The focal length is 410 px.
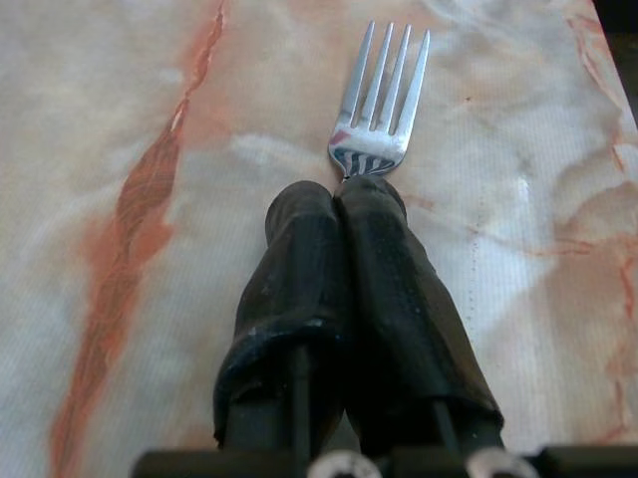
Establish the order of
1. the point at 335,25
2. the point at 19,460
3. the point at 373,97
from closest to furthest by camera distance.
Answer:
the point at 19,460, the point at 373,97, the point at 335,25

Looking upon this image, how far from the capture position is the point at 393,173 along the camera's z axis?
121 mm

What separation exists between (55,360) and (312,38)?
0.453ft

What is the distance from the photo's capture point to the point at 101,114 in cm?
14.4

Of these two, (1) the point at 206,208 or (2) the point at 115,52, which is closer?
(1) the point at 206,208

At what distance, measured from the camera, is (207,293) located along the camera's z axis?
0.104 metres

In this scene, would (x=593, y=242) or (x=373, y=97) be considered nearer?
(x=593, y=242)

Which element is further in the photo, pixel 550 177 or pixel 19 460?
pixel 550 177

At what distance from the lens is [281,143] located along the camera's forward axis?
130 millimetres

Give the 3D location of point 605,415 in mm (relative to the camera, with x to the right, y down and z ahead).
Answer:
(62, 39, 86)

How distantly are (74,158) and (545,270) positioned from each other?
0.483 ft

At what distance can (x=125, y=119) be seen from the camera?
0.141m

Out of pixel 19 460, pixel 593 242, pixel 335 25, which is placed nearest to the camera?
pixel 19 460

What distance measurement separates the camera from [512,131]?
0.420 ft

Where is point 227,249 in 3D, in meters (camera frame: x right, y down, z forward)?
(-0.025, 0.004, 0.111)

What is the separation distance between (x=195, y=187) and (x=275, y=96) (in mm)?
45

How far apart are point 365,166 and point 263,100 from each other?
4.6 cm

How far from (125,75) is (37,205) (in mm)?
62

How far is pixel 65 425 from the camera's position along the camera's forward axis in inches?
3.56

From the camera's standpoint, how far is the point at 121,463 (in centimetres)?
8.6

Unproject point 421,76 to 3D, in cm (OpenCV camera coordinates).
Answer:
(3.7, -5.6, 14.2)

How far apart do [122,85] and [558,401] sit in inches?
6.69

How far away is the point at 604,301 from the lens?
9.9 cm
